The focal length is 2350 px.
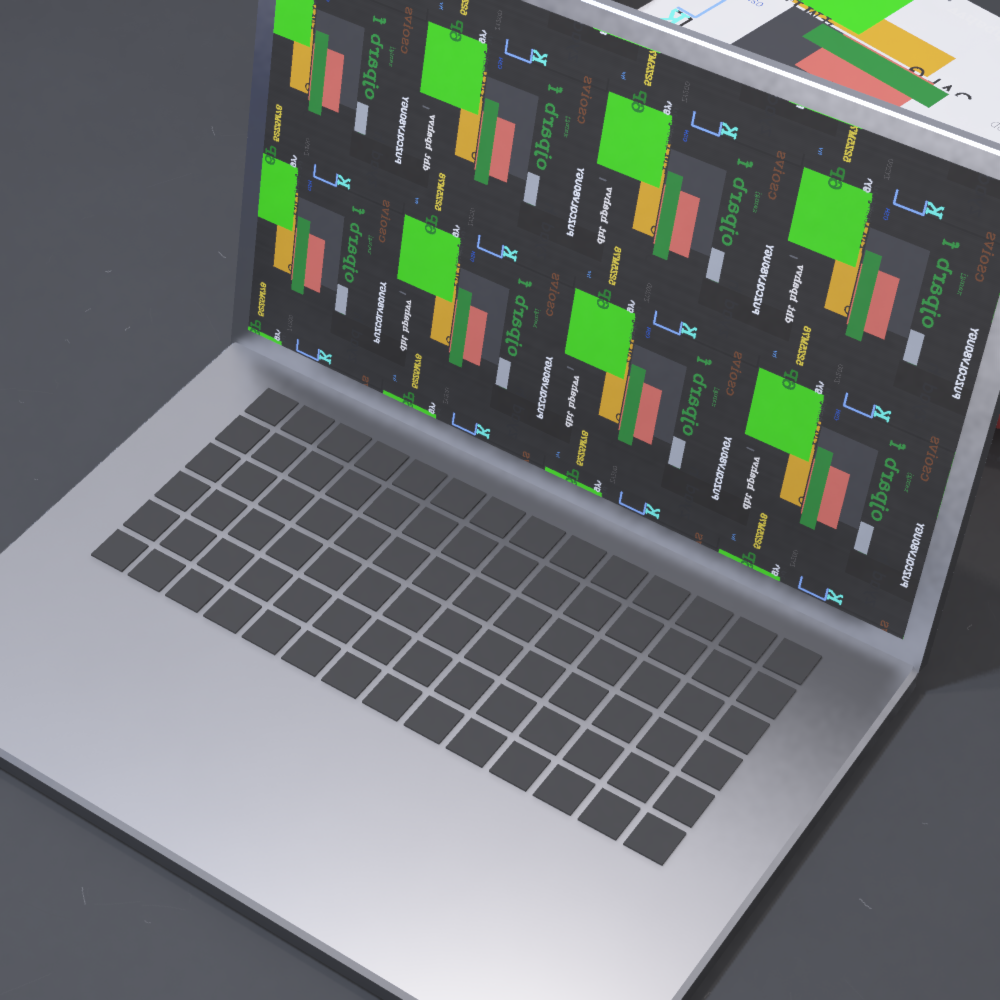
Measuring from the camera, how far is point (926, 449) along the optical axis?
826mm

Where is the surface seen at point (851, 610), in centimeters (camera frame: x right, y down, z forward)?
(13.0, 4.1, 87.2)

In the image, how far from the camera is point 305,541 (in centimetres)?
91.8

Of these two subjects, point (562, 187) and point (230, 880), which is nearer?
point (230, 880)

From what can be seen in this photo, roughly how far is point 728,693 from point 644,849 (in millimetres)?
76

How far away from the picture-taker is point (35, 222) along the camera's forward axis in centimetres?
107.8

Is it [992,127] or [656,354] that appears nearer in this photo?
[656,354]

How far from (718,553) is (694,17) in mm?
376

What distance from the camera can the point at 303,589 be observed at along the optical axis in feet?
2.957

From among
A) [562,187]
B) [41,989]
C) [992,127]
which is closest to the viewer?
[41,989]

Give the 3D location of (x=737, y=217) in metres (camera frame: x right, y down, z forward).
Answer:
(0.084, -0.100, 0.833)

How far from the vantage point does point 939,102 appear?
111.5cm

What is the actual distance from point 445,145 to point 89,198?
10.15 inches

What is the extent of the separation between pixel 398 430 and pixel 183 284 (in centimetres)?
14.7

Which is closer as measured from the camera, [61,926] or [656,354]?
[61,926]

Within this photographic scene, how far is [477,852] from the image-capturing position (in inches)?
32.15

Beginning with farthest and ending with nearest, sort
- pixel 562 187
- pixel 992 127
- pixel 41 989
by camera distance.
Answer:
pixel 992 127 → pixel 562 187 → pixel 41 989

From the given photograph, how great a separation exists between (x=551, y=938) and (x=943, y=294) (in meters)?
0.255

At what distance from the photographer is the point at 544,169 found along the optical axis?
0.872 metres

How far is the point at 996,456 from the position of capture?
3.133 feet

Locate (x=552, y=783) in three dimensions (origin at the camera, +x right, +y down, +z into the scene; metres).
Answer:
(0.019, 0.101, 0.835)

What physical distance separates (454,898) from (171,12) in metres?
0.562

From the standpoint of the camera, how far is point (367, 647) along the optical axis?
88.0 centimetres
